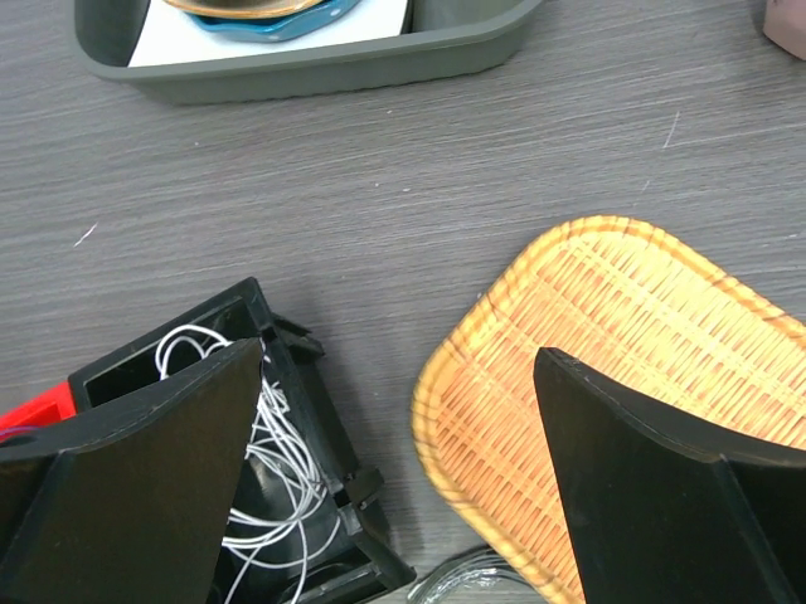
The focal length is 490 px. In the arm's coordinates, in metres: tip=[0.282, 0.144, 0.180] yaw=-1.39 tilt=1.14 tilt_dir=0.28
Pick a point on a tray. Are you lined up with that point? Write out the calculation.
Tray: at (460, 37)
Where the gripper would land, going straight down: (453, 395)
Offset right in the picture ≈ 0.015 m
Offset up in the picture ≈ 0.206 m
Picture right, in the arm's axes = (cos(yaw), sin(yaw)) = (cos(-1.39), sin(-1.39)) = (0.180, -0.984)
Picture up, in the arm's axes = (-sin(yaw), cos(yaw)) = (0.984, 0.180)
Move = offset right · picture right + offset up · picture up = 0.015 · (0.180, -0.984) + 0.206 · (0.984, 0.180) = (0.205, 0.022) m
Target = tip + move = (0.282, 0.144) + (0.205, 0.022) = (0.487, 0.166) m
Distance to move = √(0.205² + 0.022²) = 0.206 m
Lined up (within 0.02 m)? 0.206 ≥ 0.02, so no
